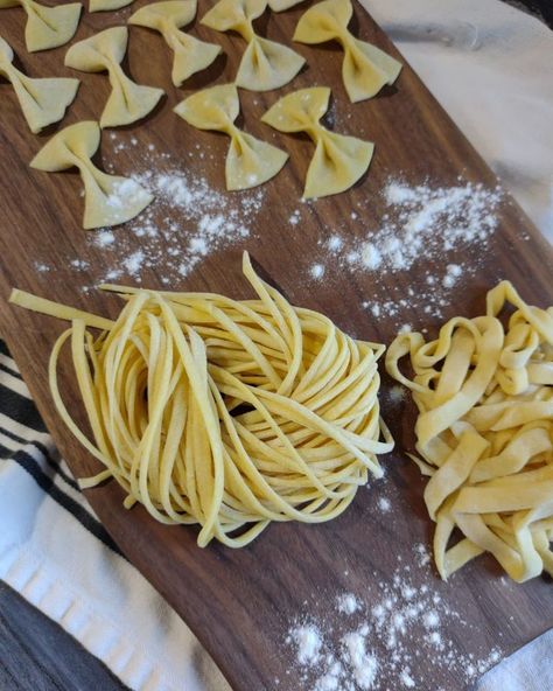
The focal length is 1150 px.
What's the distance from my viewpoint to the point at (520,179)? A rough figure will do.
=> Roughly 21 inches.
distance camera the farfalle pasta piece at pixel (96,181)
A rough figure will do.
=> The depth is 19 inches.
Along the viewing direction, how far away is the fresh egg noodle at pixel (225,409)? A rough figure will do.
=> 17 inches.
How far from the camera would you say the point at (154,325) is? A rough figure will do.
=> It's about 17 inches away.
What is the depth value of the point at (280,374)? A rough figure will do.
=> Around 18 inches.
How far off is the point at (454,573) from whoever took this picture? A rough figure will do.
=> Somewhere near 18 inches.
